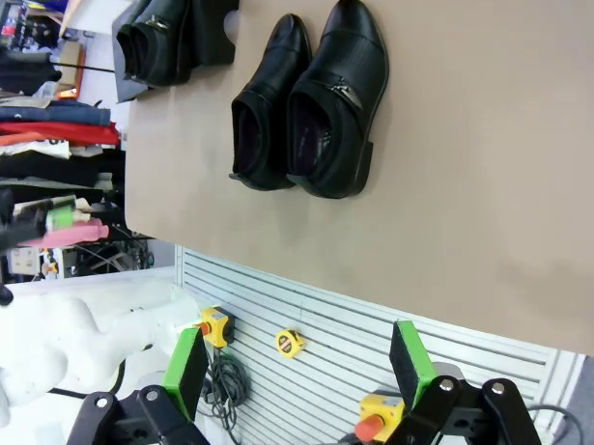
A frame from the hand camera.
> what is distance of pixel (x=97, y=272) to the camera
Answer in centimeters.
305.0 cm
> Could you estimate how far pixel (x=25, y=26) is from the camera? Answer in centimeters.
416.5 cm
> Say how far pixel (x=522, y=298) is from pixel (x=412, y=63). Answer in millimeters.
296 mm
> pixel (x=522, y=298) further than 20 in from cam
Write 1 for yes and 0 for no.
0
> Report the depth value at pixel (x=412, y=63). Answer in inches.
14.9 in
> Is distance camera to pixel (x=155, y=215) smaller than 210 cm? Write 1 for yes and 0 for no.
1
